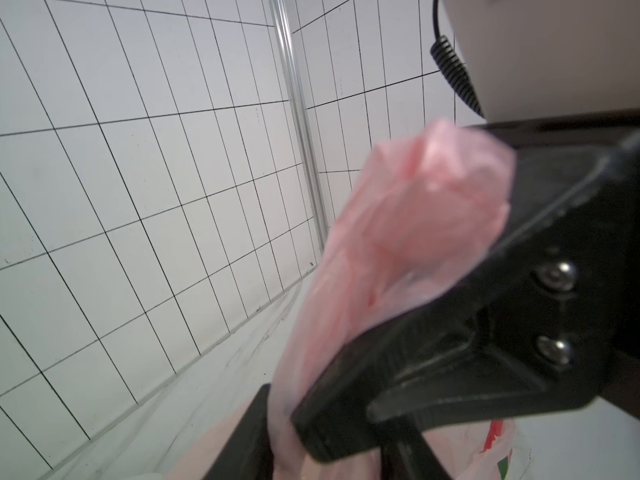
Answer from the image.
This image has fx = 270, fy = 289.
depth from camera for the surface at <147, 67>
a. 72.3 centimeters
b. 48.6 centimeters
b

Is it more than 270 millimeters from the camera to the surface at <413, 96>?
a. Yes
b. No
a

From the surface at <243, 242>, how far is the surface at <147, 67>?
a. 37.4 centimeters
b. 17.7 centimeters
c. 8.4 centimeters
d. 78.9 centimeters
a

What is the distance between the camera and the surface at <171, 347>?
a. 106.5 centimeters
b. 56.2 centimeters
b

